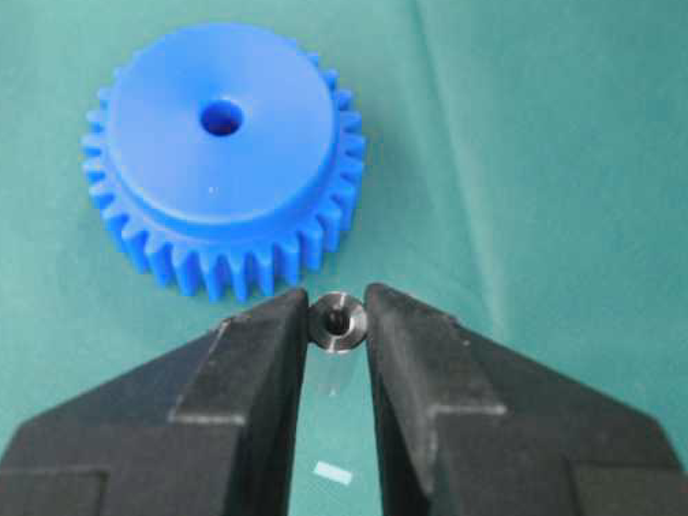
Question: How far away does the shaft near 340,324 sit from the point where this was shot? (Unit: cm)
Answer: 16.6 cm

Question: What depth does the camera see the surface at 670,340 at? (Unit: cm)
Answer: 29.1 cm

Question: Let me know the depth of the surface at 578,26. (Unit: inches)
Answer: 13.0 in

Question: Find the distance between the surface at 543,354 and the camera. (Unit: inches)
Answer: 11.3 in

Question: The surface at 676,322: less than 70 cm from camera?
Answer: Yes

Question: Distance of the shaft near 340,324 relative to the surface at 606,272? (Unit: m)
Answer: 0.158 m

